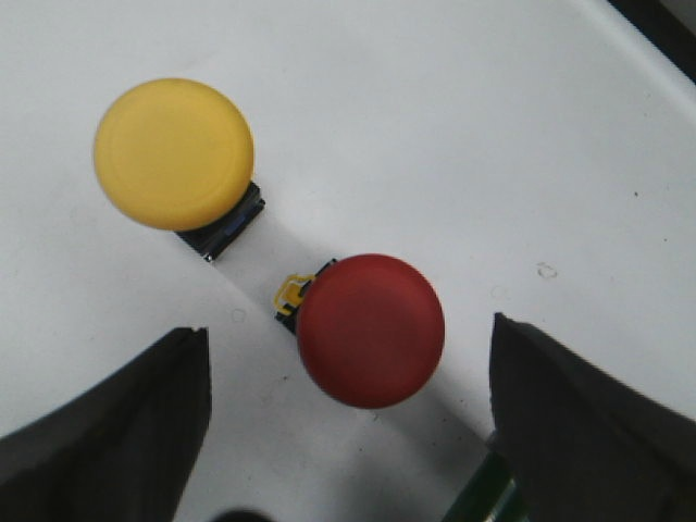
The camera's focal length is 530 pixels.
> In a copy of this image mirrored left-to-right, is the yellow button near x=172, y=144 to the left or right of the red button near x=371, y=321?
right
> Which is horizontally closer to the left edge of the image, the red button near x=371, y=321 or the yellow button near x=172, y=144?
the yellow button
